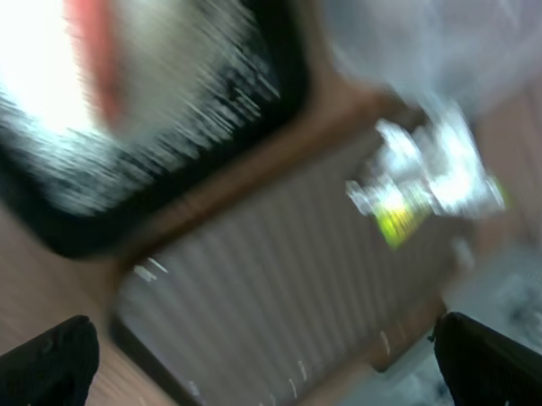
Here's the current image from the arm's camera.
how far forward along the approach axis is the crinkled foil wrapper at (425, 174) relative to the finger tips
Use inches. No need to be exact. roughly 12 inches
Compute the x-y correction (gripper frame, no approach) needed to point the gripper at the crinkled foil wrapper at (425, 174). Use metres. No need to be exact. right: 0.18 metres / down: 0.07 metres
